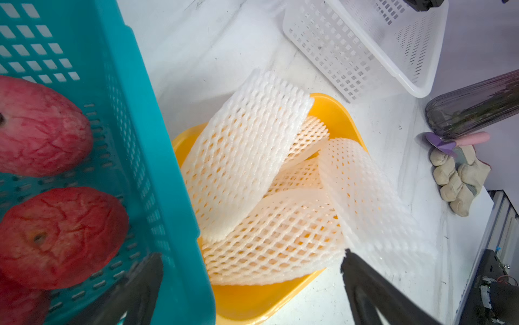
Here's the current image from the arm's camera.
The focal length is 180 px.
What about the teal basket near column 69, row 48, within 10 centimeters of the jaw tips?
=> No
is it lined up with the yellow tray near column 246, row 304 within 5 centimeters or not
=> No
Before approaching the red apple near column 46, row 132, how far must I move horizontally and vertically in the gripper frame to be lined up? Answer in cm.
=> 14.9 centimeters left / 4.6 centimeters up
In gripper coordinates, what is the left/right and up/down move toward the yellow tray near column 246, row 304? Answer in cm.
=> 0.8 centimeters left / 8.5 centimeters down
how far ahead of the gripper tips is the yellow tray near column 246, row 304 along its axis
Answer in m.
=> 0.025 meters
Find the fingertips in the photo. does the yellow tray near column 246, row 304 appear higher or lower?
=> Lower
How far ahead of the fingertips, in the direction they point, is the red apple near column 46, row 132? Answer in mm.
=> 62 millimeters
